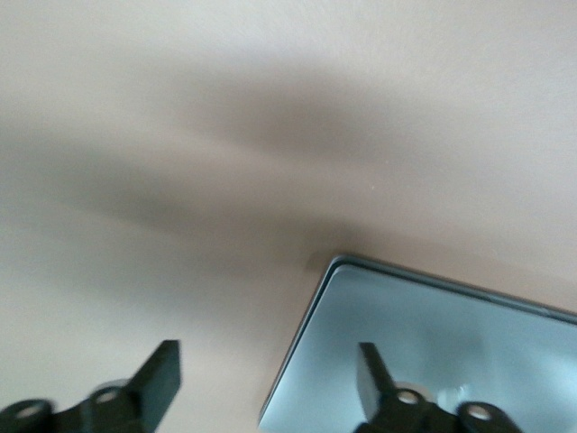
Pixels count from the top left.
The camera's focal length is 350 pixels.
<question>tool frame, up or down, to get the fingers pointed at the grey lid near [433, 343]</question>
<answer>down</answer>
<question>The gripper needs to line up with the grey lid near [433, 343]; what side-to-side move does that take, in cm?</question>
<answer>12.7 right</answer>
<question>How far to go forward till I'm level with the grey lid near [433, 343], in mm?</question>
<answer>117</answer>
